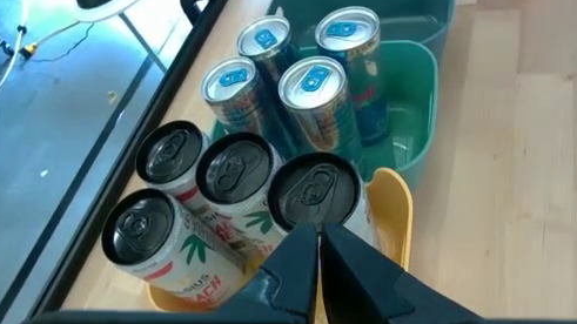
So is the spot at (58, 202) further from the camera than 4 metres, would you say? (yes/no)
no

Compute the depth of the spot at (21, 55) in camera coordinates.
approximately 2.8 metres

Depth of the spot at (25, 187) minus depth of the spot at (136, 290)?
approximately 1.5 metres

Judge whether the spot at (96, 134) lies more than 2.5 metres away from the camera. (yes/no)
no

Which is closer to where the photo was taken from, the spot at (490, 27) or the spot at (568, 298)?
the spot at (568, 298)

distance from the spot at (490, 27) to the spot at (58, 202)?
approximately 1.9 metres

